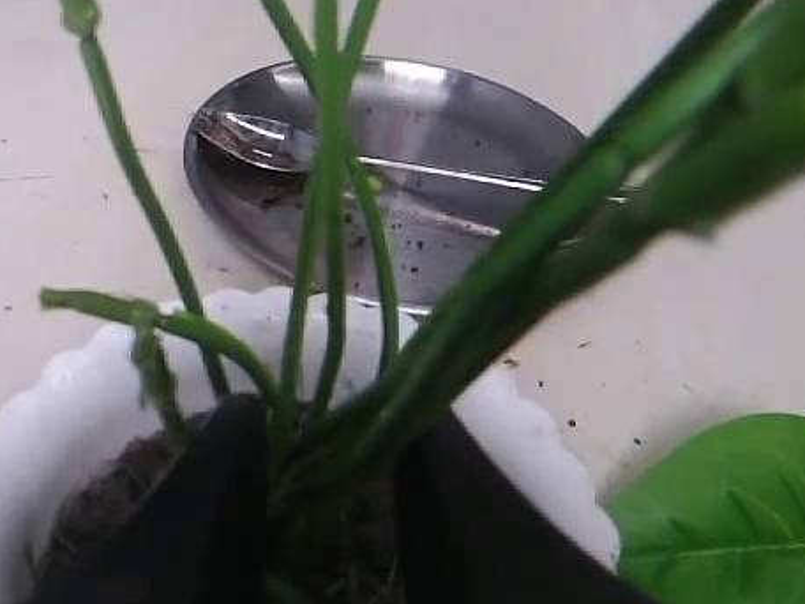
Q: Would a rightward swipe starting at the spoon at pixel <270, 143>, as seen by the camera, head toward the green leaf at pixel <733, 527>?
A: yes
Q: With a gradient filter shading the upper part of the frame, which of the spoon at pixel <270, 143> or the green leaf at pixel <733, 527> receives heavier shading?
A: the spoon
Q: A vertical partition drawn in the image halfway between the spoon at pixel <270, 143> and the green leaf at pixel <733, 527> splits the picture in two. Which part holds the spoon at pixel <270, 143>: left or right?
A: left
